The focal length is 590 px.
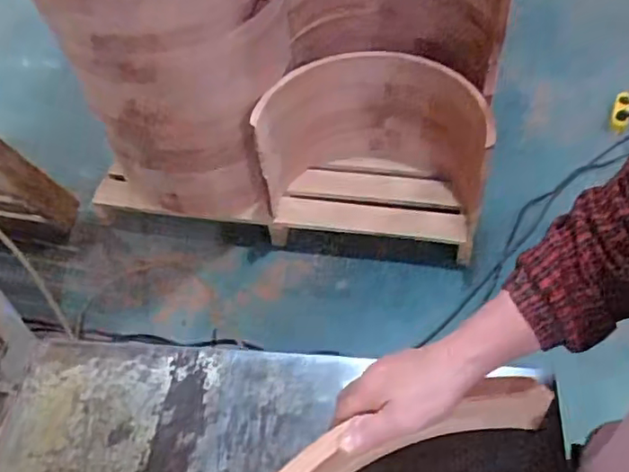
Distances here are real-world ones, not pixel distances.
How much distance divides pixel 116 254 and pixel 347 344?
72.6cm

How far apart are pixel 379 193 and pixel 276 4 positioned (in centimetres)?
62.7

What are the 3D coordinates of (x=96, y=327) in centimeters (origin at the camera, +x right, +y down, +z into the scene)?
(-57.3, 24.2, 161.4)

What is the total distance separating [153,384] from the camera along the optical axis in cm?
64.6

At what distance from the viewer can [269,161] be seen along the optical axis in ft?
5.277

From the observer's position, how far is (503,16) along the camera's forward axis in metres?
1.674

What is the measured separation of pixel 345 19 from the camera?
1.736 metres

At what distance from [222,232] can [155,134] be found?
35.0cm

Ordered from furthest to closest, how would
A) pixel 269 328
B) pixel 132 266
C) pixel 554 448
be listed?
pixel 132 266, pixel 269 328, pixel 554 448

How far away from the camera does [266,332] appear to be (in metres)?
1.633

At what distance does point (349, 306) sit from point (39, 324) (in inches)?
31.72

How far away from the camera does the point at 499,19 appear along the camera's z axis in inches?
66.03

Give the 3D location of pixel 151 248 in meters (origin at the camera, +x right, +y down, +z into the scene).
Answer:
(-0.474, 0.037, 1.776)

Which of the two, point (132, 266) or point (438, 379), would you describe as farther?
point (132, 266)

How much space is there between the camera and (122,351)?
67.2 cm

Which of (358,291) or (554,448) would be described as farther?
(358,291)

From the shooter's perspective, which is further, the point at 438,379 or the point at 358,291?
the point at 358,291

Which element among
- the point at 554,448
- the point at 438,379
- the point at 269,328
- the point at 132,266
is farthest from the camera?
the point at 132,266

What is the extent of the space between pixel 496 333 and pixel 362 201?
1.303 metres

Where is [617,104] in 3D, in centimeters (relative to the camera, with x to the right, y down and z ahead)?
(109.9, -47.5, 208.3)

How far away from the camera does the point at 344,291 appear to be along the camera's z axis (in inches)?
65.40

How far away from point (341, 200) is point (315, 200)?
0.075 meters

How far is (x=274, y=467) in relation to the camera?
0.586 metres
